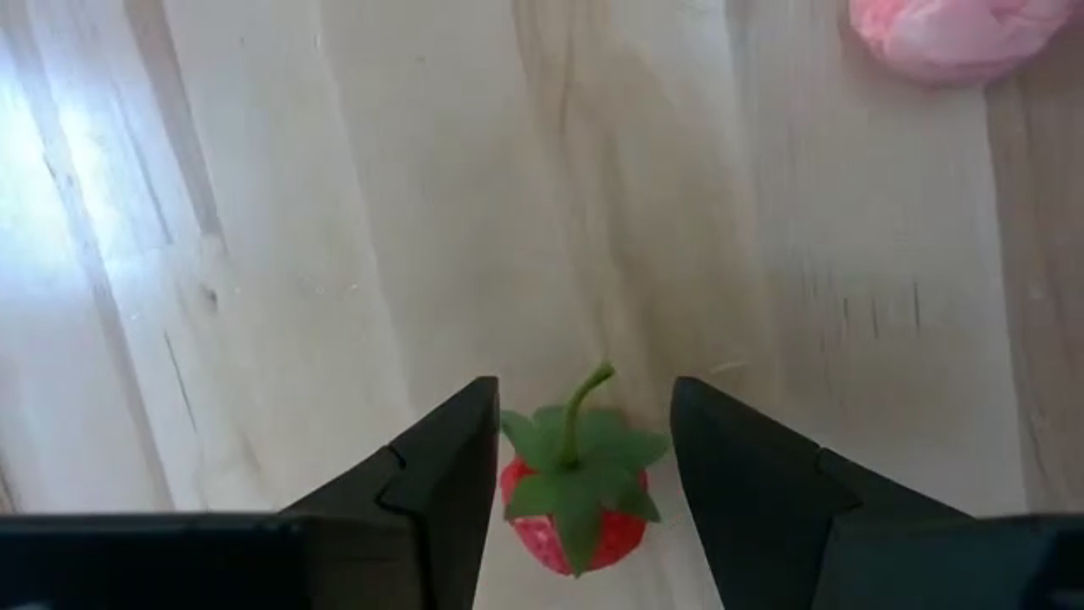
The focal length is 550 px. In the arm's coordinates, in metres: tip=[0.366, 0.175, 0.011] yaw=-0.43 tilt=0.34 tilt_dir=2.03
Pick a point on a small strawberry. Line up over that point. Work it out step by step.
Small strawberry: pixel (581, 509)
Going straight down, the gripper lands at: (613, 379)
Offset right in the picture ≈ -0.003 m
Offset up in the picture ≈ -0.024 m
Picture right, in the arm's axes = (cos(yaw), sin(yaw)) = (cos(-0.43), sin(-0.43)) = (0.909, -0.417)
Picture up, in the arm's axes = (-sin(yaw), cos(yaw)) = (0.417, 0.909)
Move = offset right × picture right + offset up × picture up = -0.003 × (0.909, -0.417) + (-0.024) × (0.417, 0.909) = (-0.013, -0.021) m
Target = tip + move = (0.366, 0.175) + (-0.013, -0.021) = (0.353, 0.154) m
Distance to move = √((-0.013)² + (-0.021)²) = 0.025 m
Lined up before moving (within 0.02 m)? 0.025 ≥ 0.02, so no
